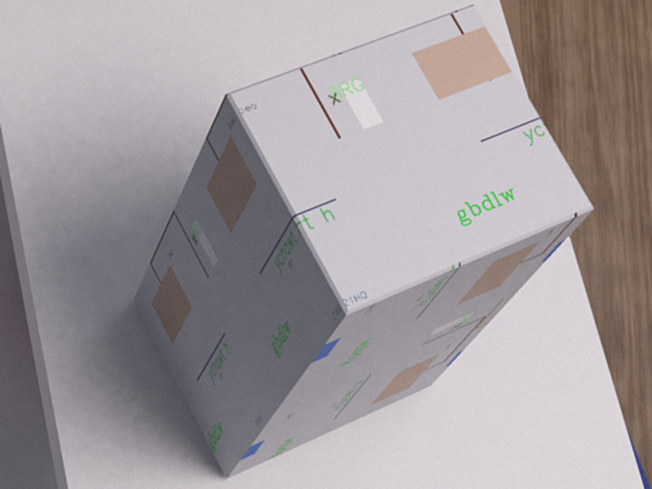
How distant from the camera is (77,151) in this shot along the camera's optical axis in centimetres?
60.0

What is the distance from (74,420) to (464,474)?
123mm

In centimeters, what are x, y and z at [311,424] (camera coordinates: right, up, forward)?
(-0.4, -5.3, 55.6)

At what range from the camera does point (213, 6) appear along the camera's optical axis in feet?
2.08

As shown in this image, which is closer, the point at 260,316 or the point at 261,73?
the point at 260,316

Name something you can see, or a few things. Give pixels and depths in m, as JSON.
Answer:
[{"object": "box", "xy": [352, 235], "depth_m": 0.457}]

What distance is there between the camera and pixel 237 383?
0.53 metres

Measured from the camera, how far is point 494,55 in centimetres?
48.9

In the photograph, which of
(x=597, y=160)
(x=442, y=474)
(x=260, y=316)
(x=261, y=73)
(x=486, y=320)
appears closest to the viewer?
(x=260, y=316)

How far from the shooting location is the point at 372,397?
565 millimetres

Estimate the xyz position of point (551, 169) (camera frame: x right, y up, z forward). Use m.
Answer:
(0.057, 0.019, 0.480)

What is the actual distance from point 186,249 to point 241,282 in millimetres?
34

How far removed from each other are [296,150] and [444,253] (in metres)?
0.04

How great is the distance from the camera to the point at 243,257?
1.618 feet

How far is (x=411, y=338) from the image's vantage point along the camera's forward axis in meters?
0.51

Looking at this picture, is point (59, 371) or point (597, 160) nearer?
point (59, 371)

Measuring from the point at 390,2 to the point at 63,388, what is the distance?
0.604 feet

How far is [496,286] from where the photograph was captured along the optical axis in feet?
1.66
